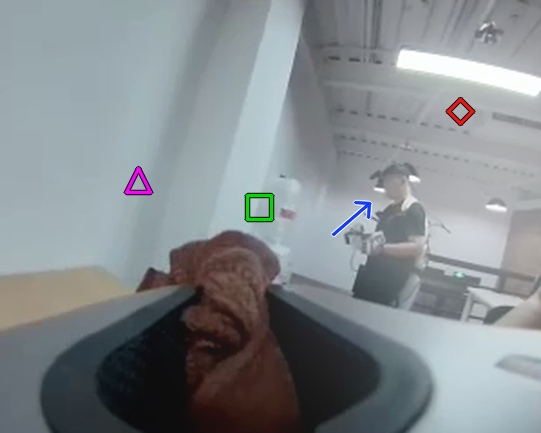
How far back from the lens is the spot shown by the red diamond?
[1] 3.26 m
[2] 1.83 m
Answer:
[1] 3.26 m
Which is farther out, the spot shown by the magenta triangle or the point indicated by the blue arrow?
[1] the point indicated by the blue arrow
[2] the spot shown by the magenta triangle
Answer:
[1] the point indicated by the blue arrow
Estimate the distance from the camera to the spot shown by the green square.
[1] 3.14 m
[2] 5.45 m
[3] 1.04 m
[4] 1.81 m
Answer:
[4] 1.81 m
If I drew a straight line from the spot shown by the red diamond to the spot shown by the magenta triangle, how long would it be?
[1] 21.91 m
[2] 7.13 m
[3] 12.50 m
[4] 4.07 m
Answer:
[4] 4.07 m
